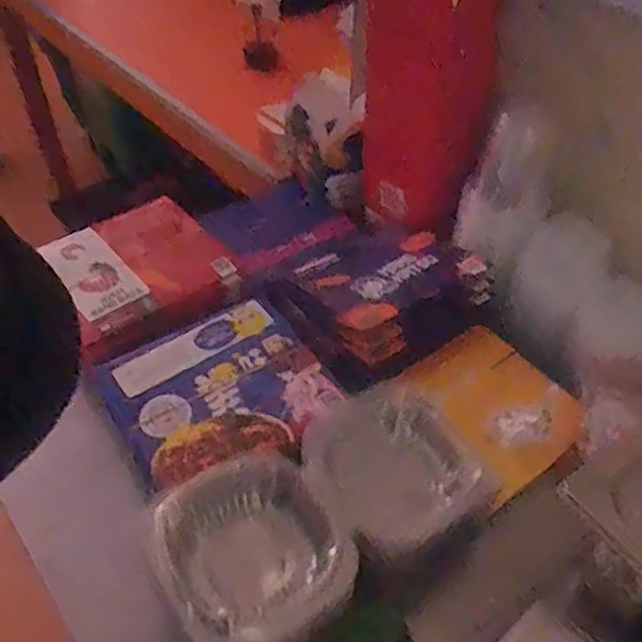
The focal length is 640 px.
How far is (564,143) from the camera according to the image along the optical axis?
612 millimetres

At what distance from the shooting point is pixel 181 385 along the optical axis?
55.4 centimetres

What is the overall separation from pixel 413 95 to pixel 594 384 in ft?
1.156

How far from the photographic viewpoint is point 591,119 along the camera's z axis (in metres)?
0.594

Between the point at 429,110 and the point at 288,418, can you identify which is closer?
the point at 288,418

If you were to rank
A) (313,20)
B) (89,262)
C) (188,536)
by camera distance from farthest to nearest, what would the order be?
(313,20) > (89,262) > (188,536)

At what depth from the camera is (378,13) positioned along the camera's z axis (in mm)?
620

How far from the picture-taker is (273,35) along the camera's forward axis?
1162 millimetres

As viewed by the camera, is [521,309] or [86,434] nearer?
[86,434]

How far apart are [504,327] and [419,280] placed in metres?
0.103

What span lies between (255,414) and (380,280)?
7.69 inches

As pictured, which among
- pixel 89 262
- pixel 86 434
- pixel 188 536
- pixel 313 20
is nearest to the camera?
pixel 188 536

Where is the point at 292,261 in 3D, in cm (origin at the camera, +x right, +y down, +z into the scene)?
(-3.2, -6.7, 73.0)

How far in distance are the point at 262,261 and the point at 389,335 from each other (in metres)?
0.220

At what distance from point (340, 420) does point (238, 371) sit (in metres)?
0.108

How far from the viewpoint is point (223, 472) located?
47.1 cm

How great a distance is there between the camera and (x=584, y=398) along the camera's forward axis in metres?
0.584

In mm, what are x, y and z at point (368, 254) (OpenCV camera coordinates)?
(51, -71, 686)

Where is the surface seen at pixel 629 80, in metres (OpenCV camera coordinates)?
(0.272, -0.212, 0.567)

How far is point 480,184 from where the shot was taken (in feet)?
2.147

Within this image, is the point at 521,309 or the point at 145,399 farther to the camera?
the point at 521,309

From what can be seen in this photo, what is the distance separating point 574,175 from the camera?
618 millimetres

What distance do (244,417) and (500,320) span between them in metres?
0.292
